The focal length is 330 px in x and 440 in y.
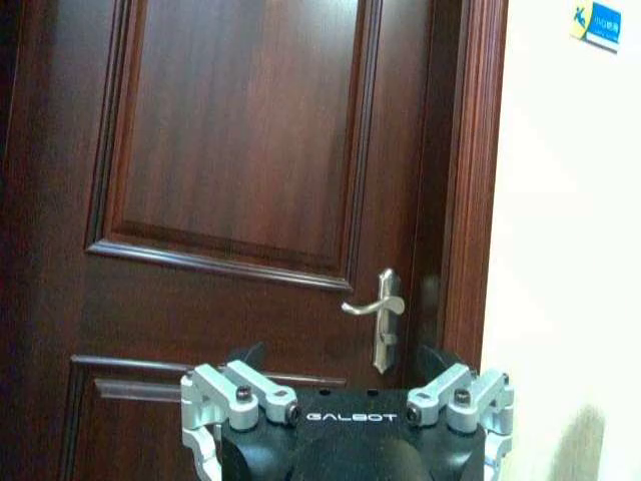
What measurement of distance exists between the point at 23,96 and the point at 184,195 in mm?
246

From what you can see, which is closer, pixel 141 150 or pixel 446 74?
pixel 141 150

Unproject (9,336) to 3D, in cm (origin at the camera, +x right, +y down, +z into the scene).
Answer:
(-45.3, 10.0, 46.3)

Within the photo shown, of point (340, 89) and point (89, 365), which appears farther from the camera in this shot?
point (340, 89)

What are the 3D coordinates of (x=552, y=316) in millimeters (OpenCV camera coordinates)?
(400, 97, 575)

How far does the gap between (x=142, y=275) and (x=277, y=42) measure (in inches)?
14.48

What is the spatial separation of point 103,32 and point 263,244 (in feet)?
1.145

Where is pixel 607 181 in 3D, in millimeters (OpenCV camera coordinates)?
(530, -87, 614)

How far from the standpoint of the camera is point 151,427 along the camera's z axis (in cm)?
50.2

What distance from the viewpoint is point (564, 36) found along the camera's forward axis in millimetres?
602

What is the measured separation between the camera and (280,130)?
1.857ft

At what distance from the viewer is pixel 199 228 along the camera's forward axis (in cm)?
52.9

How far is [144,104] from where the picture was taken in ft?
1.692

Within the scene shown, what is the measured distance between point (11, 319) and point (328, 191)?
494 millimetres

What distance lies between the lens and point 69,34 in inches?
19.42

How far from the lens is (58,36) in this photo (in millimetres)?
490

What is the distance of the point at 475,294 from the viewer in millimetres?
518

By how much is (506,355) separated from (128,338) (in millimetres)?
614

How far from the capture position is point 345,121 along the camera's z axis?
595 mm

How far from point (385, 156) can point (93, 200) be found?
485 mm

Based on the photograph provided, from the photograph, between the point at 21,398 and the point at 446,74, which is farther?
the point at 446,74
